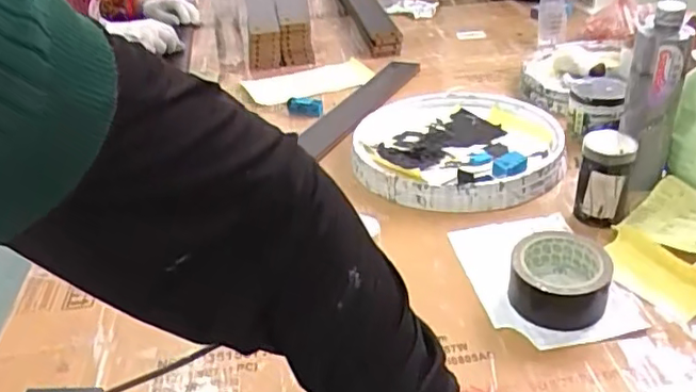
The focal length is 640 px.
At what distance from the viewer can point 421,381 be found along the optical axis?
0.33 metres

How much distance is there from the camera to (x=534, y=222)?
0.73 m

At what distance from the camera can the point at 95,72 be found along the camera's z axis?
228 millimetres

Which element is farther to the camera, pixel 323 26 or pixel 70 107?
pixel 323 26

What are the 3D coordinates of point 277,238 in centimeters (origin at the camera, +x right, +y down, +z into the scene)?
(-3.2, 1.9, 29.8)

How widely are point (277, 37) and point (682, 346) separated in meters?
0.80

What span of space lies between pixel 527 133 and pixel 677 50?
8.30 inches

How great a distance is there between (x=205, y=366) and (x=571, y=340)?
0.35m

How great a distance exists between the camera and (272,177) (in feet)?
0.99

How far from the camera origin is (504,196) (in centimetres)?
77.0

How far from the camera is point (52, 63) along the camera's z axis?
0.21 meters

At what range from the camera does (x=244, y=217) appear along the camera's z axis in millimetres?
294

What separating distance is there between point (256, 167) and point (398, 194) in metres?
0.51

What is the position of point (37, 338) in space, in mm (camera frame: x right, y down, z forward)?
(-310, 142, 652)

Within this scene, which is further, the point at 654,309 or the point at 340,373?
the point at 654,309

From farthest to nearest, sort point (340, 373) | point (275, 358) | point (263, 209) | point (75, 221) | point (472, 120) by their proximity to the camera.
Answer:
point (472, 120) > point (275, 358) > point (340, 373) > point (263, 209) > point (75, 221)

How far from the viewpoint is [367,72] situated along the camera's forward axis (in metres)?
1.10

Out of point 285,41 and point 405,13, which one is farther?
point 405,13

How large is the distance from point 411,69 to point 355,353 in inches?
32.72

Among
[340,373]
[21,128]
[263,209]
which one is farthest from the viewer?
[340,373]

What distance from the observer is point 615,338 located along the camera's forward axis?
59.9 centimetres

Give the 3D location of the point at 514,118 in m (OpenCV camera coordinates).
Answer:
(0.224, -0.104, 0.863)

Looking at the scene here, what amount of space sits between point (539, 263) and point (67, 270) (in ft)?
1.69
